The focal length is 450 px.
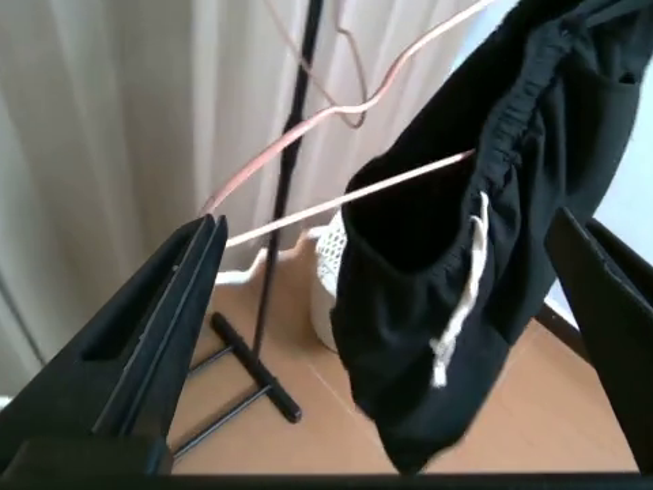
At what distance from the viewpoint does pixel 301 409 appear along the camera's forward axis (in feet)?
4.254

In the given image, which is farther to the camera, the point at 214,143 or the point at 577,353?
the point at 577,353

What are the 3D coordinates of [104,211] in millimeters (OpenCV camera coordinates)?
(-475, -72, 979)

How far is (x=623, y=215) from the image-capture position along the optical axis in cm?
128.8

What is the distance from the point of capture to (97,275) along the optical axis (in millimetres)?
1090

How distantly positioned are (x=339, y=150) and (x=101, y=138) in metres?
0.777

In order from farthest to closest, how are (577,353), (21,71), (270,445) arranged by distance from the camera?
(577,353), (270,445), (21,71)

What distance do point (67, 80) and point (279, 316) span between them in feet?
3.169

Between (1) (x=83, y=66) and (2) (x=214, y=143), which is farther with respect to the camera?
(2) (x=214, y=143)

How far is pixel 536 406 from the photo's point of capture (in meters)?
1.417

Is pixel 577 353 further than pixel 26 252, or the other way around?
pixel 577 353

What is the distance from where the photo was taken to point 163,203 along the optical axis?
1092mm

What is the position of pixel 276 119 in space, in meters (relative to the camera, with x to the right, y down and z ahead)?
(-0.127, -0.328, 1.162)

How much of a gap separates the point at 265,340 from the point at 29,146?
0.880 m

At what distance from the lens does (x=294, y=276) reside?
1.656m

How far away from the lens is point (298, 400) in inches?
51.88

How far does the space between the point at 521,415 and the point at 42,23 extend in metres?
1.527

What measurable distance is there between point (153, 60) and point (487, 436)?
4.324 ft

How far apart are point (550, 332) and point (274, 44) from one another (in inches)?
55.59

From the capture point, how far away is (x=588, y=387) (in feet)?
4.917

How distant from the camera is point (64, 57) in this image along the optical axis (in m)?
0.710

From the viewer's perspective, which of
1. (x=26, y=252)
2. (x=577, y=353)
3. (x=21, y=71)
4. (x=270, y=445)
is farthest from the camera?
(x=577, y=353)

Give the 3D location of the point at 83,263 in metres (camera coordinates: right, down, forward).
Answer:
(-0.545, 0.041, 1.031)
